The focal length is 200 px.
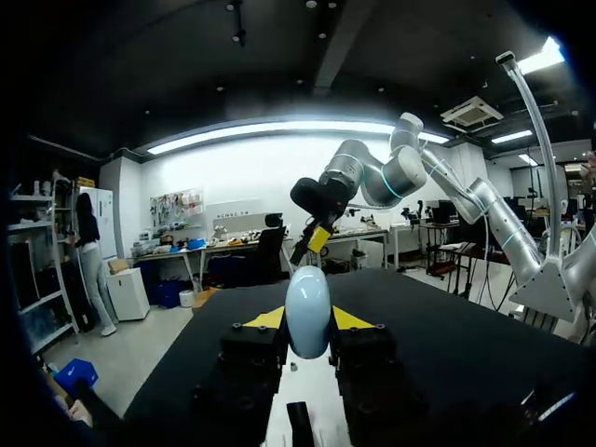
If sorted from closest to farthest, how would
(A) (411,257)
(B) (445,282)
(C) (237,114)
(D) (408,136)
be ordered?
(D) (408,136) → (B) (445,282) → (C) (237,114) → (A) (411,257)

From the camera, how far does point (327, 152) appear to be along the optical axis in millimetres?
3210

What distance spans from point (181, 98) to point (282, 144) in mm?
2029

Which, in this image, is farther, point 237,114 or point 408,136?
point 237,114

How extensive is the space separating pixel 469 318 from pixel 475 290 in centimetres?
237.8

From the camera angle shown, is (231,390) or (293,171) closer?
(231,390)

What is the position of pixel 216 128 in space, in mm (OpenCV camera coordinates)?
(-1454, -1627, 2426)

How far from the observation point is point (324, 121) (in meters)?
2.648

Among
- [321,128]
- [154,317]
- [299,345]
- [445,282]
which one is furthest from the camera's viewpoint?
[321,128]

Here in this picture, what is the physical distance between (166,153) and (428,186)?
5250mm

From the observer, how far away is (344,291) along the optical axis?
58.2 centimetres

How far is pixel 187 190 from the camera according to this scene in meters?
2.808

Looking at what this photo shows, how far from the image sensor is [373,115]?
282.3 centimetres

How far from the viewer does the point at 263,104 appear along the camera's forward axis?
100.28 inches

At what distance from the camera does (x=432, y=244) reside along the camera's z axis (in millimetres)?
2931

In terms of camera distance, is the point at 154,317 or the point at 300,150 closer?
the point at 154,317

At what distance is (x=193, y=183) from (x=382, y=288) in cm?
335.9

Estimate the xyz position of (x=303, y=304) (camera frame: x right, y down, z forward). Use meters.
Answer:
(-0.004, 0.036, 0.096)

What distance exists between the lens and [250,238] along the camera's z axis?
2.711m

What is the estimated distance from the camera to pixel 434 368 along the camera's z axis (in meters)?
0.201

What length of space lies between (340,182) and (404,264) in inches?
137.43

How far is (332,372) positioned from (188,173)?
3.613 m

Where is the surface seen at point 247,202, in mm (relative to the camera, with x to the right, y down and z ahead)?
(-1032, -513, 3003)
